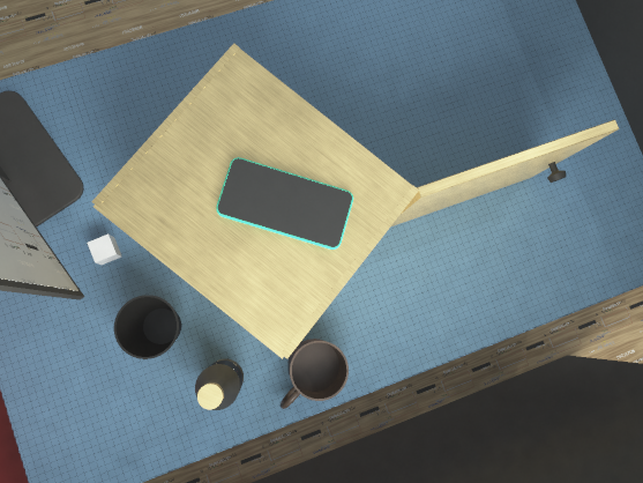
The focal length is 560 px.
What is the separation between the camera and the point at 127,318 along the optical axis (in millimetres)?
818

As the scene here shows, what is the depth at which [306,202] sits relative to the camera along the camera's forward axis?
0.68 meters

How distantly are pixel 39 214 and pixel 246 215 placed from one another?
42.8 cm

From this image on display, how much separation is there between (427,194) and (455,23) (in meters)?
0.48

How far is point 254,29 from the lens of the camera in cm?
98.3

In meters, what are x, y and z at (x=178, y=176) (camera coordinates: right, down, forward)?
(-0.174, -0.079, 0.675)

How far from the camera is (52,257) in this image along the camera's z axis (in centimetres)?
78.7

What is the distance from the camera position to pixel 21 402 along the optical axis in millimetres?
860

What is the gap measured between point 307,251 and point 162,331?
0.35 m

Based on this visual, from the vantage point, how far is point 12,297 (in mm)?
881

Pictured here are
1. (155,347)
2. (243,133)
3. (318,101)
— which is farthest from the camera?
(318,101)

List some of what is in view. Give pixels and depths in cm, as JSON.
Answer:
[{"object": "bottle", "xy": [219, 385], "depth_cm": 69.0}, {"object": "cube", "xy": [104, 250], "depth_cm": 87.1}, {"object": "phone", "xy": [284, 203], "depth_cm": 67.4}, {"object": "mug", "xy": [315, 371], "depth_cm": 90.4}]

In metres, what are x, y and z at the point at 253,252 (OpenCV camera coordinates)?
(-0.082, 0.013, 0.671)

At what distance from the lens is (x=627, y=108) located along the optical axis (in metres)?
1.01

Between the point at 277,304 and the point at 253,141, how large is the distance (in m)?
0.20

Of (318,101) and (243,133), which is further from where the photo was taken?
(318,101)

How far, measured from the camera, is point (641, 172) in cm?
101.2

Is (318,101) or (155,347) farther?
(318,101)
